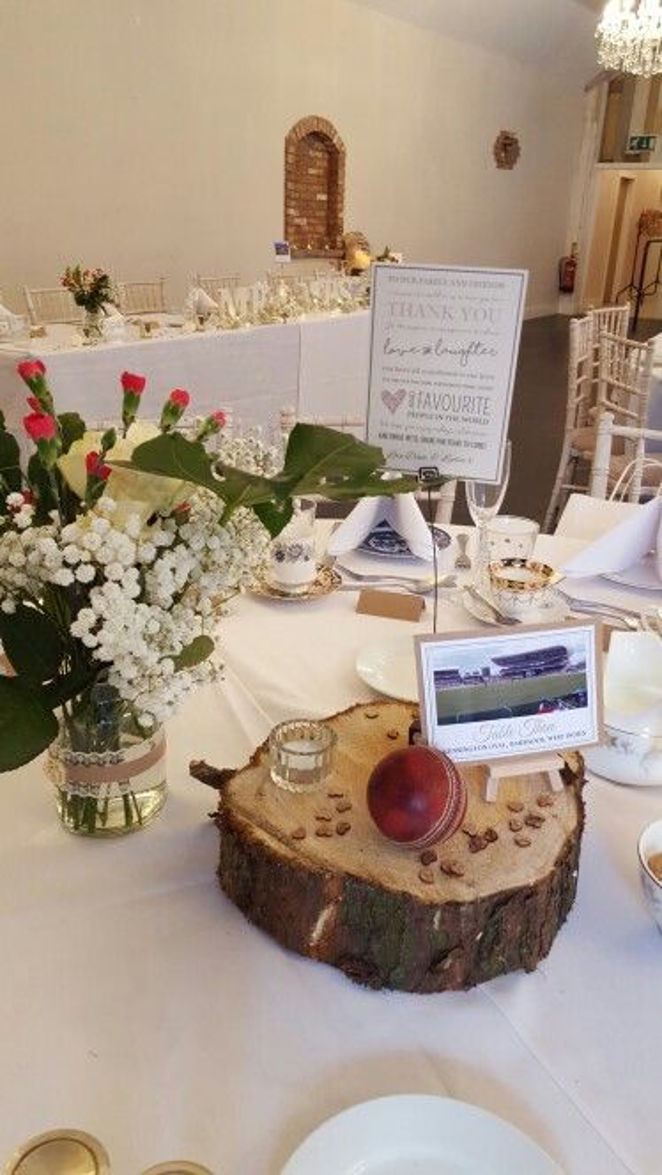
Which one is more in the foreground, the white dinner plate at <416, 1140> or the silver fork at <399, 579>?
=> The white dinner plate.
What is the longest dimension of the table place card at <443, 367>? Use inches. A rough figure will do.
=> 8 in.
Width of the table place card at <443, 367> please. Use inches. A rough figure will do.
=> 6 in.
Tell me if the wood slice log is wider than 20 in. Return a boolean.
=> False
